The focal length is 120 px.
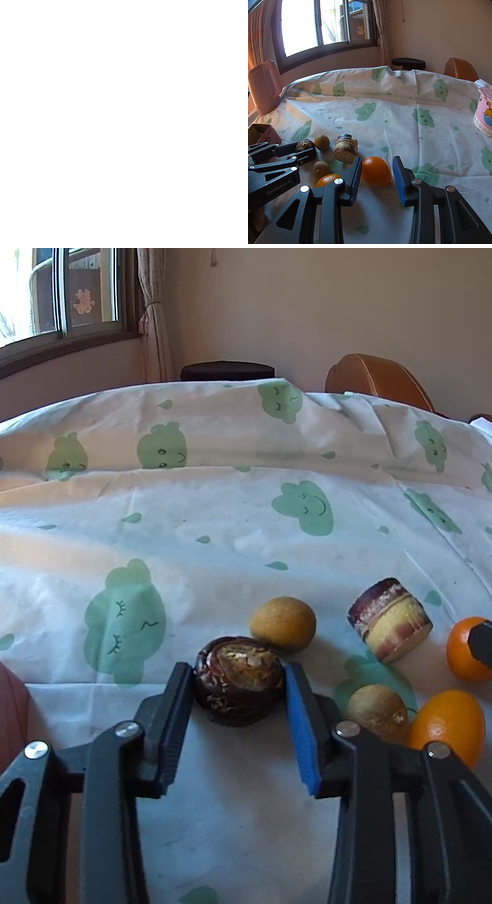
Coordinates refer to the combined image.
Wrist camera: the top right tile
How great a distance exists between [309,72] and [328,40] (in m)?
0.575

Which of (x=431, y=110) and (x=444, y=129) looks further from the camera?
(x=431, y=110)

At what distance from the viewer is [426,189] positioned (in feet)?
0.200

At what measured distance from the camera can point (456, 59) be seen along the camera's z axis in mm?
857

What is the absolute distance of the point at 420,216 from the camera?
40mm

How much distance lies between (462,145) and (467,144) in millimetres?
12

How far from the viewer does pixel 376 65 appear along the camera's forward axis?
6.752ft

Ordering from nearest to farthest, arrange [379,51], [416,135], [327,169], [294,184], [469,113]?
[294,184] → [327,169] → [416,135] → [469,113] → [379,51]

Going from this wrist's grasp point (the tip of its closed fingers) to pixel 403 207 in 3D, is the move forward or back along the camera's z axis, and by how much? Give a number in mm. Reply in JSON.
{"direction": "back", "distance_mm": 29}

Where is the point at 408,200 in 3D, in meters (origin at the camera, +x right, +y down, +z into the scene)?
(0.025, 0.050, 0.058)

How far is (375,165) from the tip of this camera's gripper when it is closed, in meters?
0.016

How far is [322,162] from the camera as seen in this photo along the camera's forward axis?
135mm

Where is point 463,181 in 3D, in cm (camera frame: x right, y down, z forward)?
(12.8, 8.0, 10.2)

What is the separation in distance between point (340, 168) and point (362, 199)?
57mm

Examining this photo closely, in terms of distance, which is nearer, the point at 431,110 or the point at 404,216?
the point at 404,216

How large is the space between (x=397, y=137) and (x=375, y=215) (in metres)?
0.120

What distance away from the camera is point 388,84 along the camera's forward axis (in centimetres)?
28.2

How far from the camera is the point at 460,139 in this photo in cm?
16.0

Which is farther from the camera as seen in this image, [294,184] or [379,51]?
[379,51]

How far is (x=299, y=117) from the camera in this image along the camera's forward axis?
264mm

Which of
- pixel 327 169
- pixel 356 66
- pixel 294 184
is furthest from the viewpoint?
pixel 356 66

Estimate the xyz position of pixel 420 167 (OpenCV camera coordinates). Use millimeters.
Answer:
(65, 59, 131)

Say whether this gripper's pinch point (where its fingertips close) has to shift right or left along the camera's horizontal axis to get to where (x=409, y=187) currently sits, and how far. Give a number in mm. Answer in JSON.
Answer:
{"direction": "right", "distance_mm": 19}

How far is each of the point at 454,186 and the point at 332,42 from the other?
181.7 centimetres

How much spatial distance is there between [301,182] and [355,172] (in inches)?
4.26

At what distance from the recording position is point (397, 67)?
2048 millimetres

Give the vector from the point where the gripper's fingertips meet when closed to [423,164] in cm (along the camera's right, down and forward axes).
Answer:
(6.2, 1.1, 0.7)
